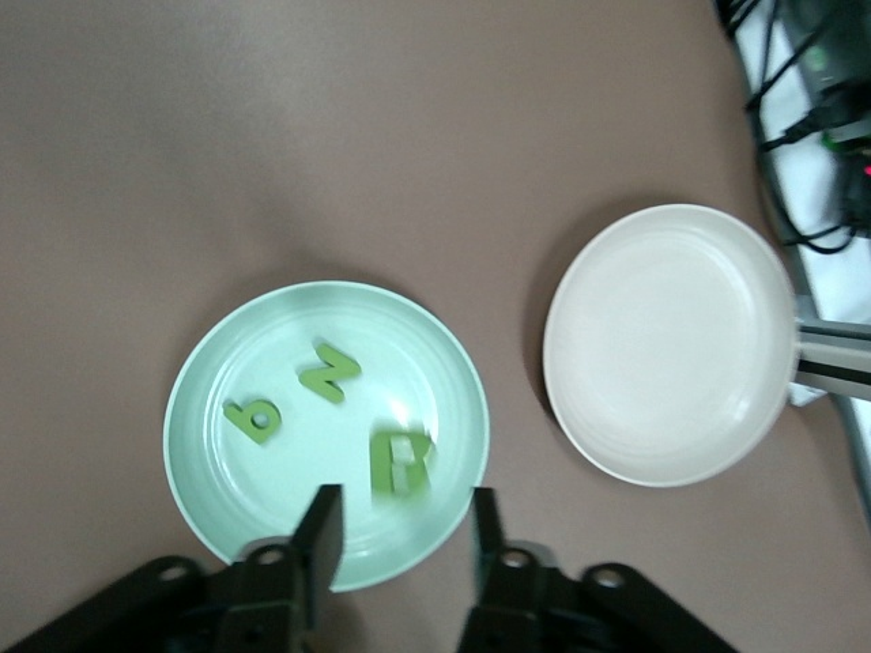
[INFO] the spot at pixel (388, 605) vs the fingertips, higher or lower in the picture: lower
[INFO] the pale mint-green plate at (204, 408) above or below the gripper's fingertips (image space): above
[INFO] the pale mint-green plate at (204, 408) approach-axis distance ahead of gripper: 15 centimeters
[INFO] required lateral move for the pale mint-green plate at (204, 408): left
